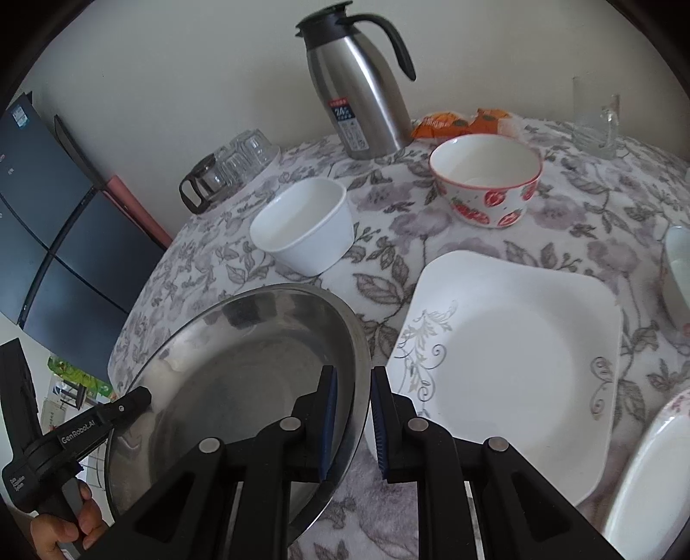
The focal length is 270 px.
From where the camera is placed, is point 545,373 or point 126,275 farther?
point 126,275

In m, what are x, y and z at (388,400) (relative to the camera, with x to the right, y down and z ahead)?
(0.014, 0.034, 0.089)

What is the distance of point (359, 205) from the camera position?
1.051 ft

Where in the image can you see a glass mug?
(594, 116)

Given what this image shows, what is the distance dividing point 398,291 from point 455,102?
17.24 inches

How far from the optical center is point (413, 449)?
69 mm

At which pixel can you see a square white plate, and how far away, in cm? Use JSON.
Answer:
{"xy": [512, 366], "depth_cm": 15.6}

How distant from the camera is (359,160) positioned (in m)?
0.396

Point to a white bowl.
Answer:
[306, 228]

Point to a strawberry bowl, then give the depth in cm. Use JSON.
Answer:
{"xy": [487, 176], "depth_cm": 25.2}

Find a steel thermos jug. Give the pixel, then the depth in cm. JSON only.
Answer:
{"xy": [357, 86], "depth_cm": 28.3}

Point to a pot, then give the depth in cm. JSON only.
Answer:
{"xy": [208, 177], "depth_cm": 51.2}

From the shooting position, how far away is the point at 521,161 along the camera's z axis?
197 millimetres

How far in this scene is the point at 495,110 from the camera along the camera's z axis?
27.6 centimetres

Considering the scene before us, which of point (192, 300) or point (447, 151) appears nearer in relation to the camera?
point (447, 151)

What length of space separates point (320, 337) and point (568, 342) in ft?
0.594

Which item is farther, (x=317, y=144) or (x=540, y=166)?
(x=317, y=144)

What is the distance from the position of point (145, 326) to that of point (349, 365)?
0.491m

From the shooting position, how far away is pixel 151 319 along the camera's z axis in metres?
0.412

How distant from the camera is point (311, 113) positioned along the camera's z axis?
0.501 m

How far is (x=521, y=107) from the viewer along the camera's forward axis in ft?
1.050

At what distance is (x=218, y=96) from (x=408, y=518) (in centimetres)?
87.9

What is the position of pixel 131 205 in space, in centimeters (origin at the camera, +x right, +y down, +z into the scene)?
(-120.6, -54.1, 101.3)
